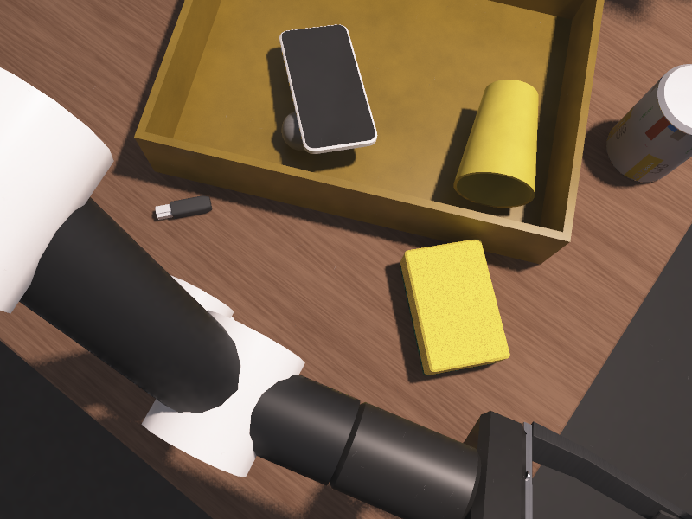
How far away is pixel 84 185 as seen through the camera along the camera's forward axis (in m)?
0.22

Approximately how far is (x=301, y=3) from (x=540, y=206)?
1.125 ft

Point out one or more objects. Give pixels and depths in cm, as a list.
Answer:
- phone [327, 89]: 61.0 cm
- plug [184, 208]: 60.2 cm
- cup [502, 147]: 56.8 cm
- can [655, 130]: 57.1 cm

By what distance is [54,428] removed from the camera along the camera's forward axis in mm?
1382

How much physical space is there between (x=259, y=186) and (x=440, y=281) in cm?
19.5

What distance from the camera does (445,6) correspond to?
695 millimetres

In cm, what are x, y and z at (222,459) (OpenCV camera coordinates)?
(-6.1, 9.9, 30.6)

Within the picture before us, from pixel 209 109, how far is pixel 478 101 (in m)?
0.28

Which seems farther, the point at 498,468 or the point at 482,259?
the point at 482,259

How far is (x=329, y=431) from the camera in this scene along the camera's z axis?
0.31 m

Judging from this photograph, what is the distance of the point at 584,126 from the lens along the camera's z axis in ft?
1.90

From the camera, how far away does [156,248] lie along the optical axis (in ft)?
1.98

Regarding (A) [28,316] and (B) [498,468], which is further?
(A) [28,316]

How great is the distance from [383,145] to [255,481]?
0.35 metres

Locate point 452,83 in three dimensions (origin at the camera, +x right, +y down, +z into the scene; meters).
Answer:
(0.115, -0.190, 0.668)

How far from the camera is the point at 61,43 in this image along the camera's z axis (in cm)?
66.1

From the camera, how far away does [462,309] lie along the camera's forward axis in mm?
562

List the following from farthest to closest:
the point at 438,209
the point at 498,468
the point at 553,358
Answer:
the point at 553,358 > the point at 438,209 > the point at 498,468
